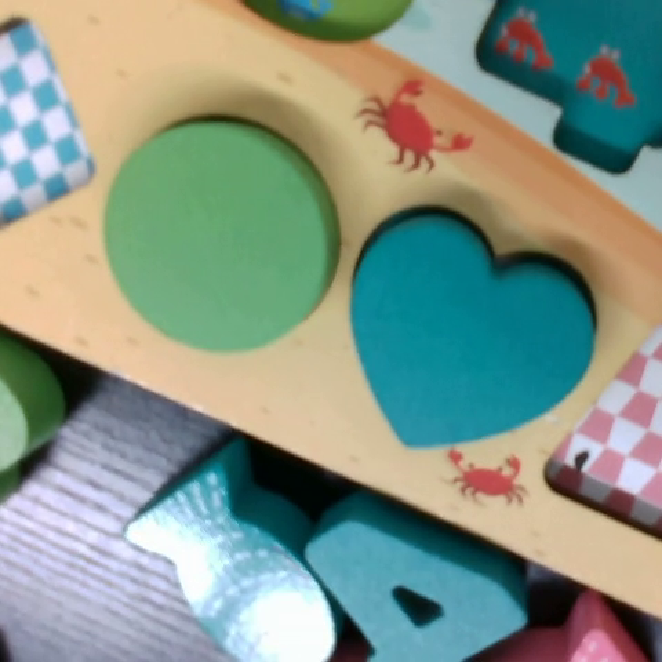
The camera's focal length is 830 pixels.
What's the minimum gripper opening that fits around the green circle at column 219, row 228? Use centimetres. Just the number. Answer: 3.5
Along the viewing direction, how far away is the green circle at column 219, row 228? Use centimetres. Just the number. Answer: 12.1
